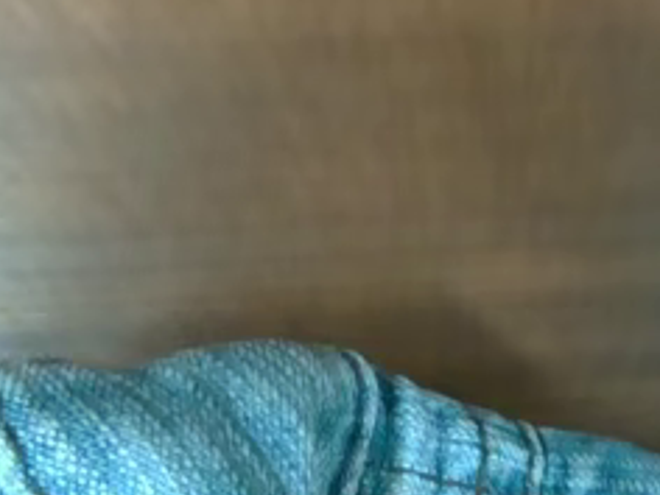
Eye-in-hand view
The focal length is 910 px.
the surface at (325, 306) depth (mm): 136
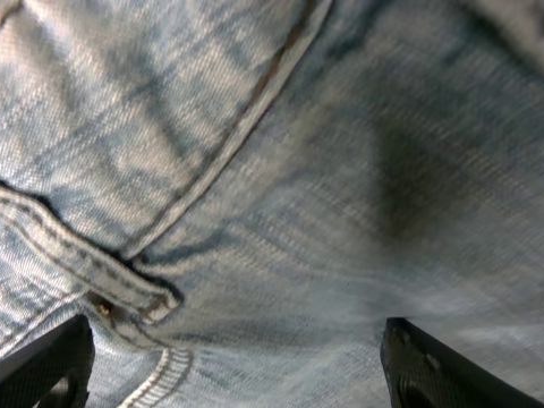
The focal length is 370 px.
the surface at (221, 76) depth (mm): 61
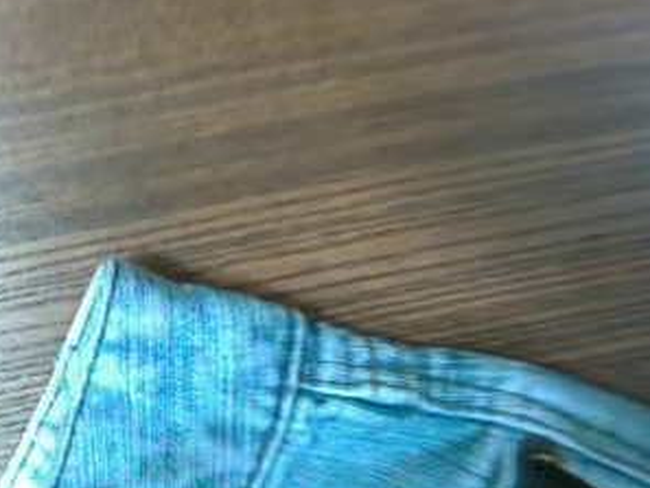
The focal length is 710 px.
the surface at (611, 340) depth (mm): 164
